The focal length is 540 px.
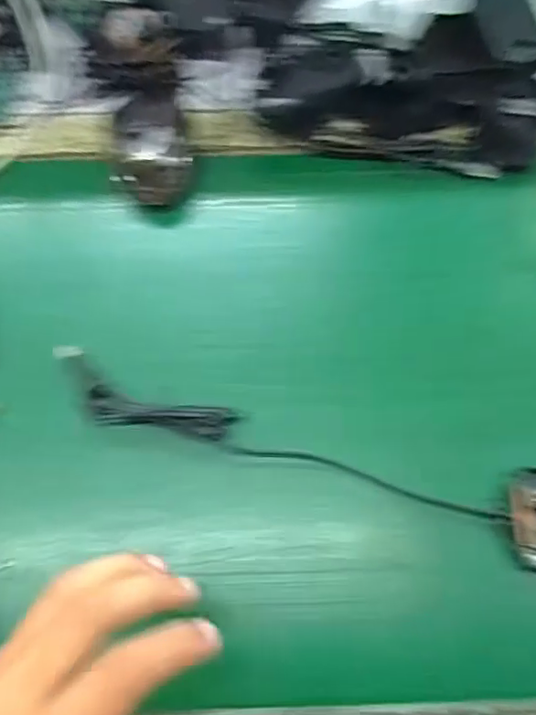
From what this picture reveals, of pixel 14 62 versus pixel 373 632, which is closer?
pixel 373 632

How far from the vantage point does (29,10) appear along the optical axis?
0.457 metres

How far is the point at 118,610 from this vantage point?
0.717 ft

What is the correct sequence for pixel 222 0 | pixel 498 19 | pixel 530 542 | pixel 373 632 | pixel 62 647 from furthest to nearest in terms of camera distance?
pixel 222 0 → pixel 498 19 → pixel 373 632 → pixel 530 542 → pixel 62 647

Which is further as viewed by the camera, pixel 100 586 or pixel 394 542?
pixel 394 542

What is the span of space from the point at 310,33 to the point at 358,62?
48mm

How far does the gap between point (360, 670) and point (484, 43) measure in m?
0.497

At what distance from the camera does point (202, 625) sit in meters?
0.218

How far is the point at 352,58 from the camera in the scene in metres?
0.469

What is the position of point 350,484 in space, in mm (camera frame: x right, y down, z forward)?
(52, 79, 340)

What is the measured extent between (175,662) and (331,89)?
0.420 meters

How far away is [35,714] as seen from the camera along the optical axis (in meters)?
0.185

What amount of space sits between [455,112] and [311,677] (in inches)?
18.59

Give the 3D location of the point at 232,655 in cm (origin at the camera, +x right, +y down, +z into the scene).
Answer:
(-2.7, 22.5, 41.2)

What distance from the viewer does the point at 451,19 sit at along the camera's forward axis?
1.482 feet

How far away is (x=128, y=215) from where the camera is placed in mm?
435

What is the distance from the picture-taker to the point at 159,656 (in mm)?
205

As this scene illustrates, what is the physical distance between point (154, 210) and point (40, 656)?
33.2cm

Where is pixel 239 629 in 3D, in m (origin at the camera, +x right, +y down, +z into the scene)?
(-0.022, 0.208, 0.416)

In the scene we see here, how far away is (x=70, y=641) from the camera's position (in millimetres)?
205

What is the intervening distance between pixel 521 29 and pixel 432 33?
0.070 meters

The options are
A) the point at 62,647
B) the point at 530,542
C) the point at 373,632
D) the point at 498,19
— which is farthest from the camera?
the point at 498,19

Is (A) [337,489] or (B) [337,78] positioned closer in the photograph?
(A) [337,489]
